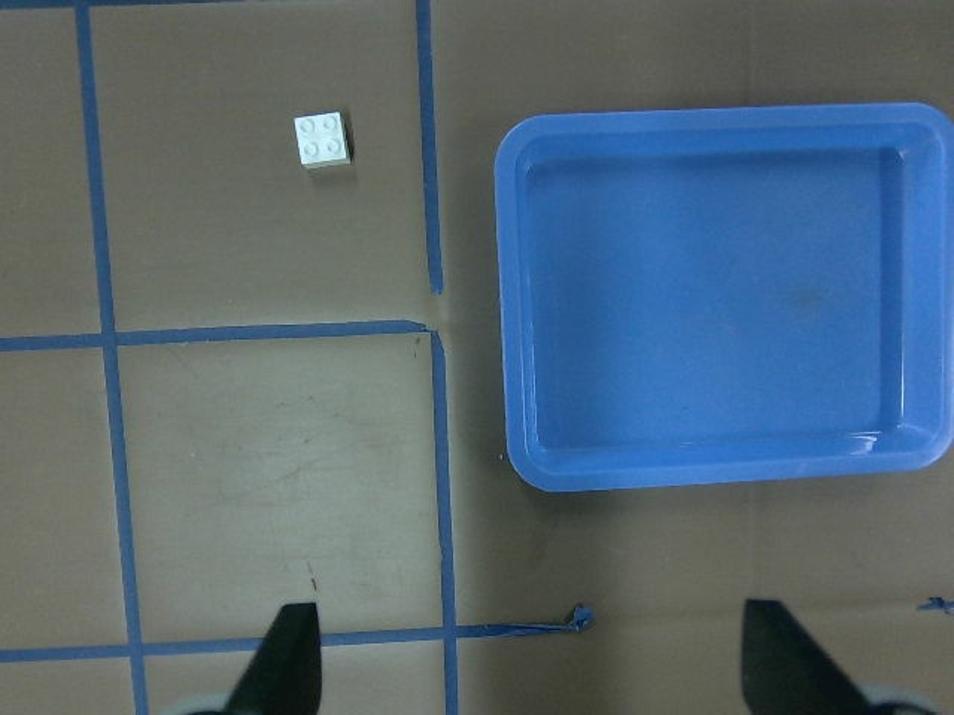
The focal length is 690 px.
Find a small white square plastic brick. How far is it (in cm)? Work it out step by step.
Location: (322, 142)
Endpoints: (318, 115), (326, 165)
Span in pixels = sqrt((326 - 318)**2 + (165 - 115)**2) = 51 px
Physical span ~ 3.5 cm
Distance = focal length * physical span / span in pixels = 690 * 3.5 / 51 = 47.4 cm
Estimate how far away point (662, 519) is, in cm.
53.7
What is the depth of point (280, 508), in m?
0.524
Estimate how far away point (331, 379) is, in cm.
51.7
